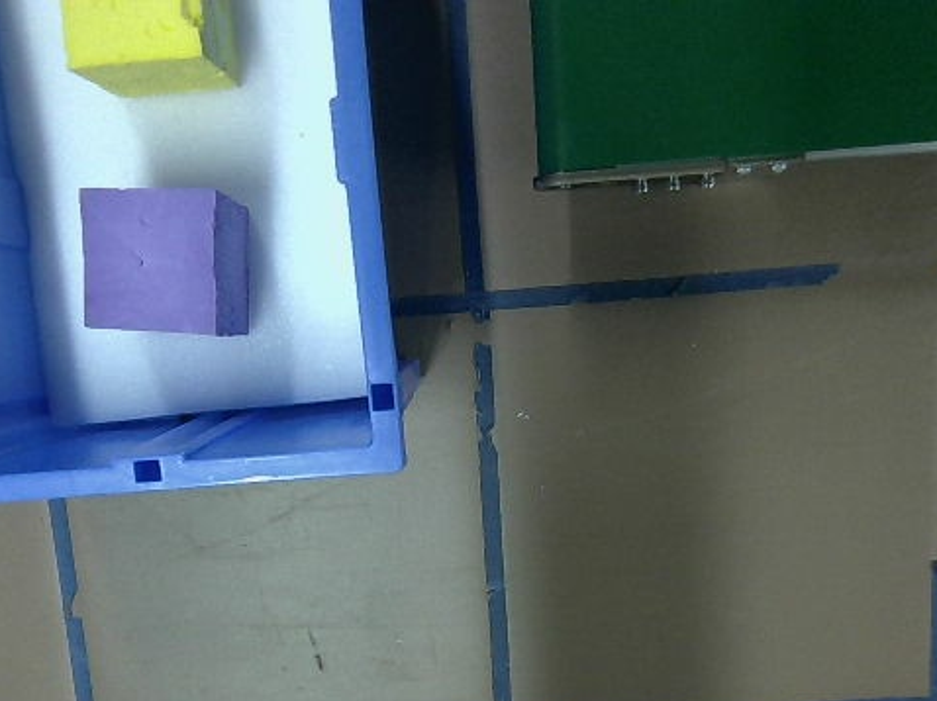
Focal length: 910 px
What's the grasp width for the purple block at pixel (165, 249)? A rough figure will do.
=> 7 centimetres
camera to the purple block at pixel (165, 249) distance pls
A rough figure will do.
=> 39 centimetres
